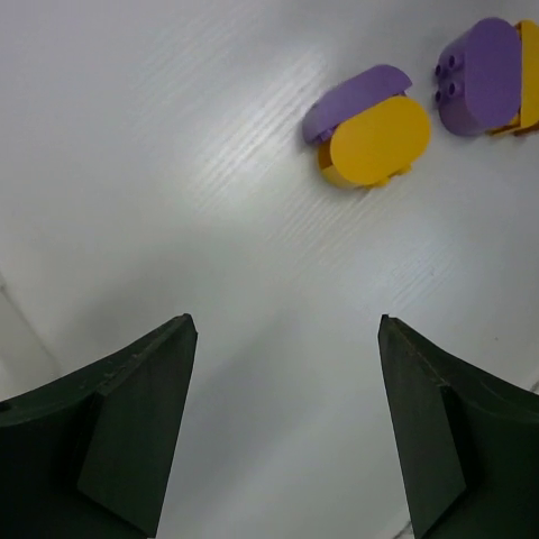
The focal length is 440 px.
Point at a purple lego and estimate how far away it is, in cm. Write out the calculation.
Location: (478, 67)
Endpoints: (436, 76), (521, 76)
Apparent size = 521 - 436 = 85 px
Actual size: about 5.0 cm
Depth = focal length * actual size / apparent size = 440 * 5.0 / 85 = 25.9 cm
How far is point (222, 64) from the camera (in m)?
0.254
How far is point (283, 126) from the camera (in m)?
0.265
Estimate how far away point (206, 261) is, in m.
0.264
